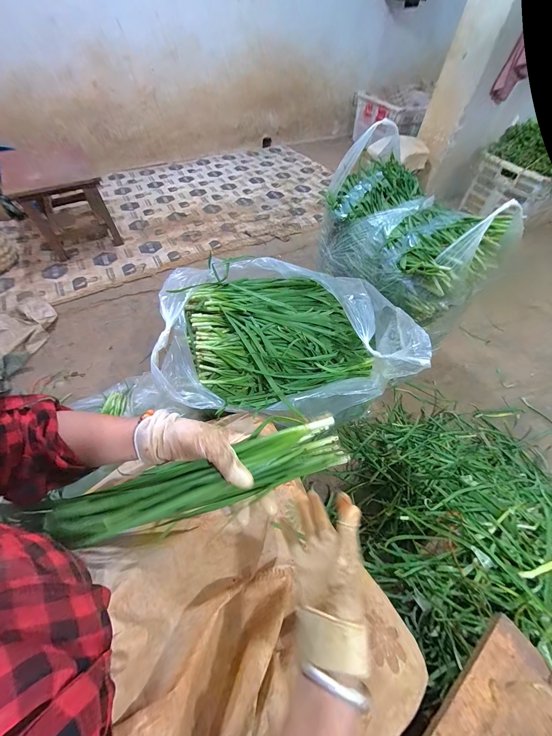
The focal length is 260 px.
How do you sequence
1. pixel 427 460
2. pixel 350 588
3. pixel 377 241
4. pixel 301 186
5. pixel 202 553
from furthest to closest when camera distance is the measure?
pixel 301 186 → pixel 427 460 → pixel 377 241 → pixel 202 553 → pixel 350 588

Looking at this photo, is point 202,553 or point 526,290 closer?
point 202,553

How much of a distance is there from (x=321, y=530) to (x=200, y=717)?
0.651 ft

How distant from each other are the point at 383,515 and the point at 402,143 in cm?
242.0

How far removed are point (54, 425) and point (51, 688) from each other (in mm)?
227

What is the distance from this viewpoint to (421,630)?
0.484 m

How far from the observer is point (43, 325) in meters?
1.276

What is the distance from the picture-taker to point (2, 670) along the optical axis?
13.6 centimetres

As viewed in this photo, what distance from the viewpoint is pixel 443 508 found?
1.945ft

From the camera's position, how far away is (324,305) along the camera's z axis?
28.61 inches

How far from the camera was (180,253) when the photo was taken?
5.136 feet

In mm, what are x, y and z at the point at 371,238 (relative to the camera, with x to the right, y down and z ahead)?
(278, -376, 768)

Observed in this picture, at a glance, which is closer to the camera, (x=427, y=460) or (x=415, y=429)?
(x=427, y=460)

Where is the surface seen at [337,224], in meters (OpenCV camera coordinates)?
(0.196, -0.458, 0.842)

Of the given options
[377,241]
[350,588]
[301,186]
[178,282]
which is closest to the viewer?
[350,588]

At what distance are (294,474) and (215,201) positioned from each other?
2.240 metres

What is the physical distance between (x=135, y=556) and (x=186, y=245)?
65.55 inches

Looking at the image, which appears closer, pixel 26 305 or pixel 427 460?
pixel 427 460

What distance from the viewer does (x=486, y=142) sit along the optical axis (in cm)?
190.4

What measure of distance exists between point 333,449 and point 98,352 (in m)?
1.281

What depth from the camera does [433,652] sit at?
0.475 meters

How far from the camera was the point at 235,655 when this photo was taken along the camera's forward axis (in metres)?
0.323

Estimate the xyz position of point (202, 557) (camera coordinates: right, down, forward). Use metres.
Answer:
(-0.097, 0.250, 0.349)
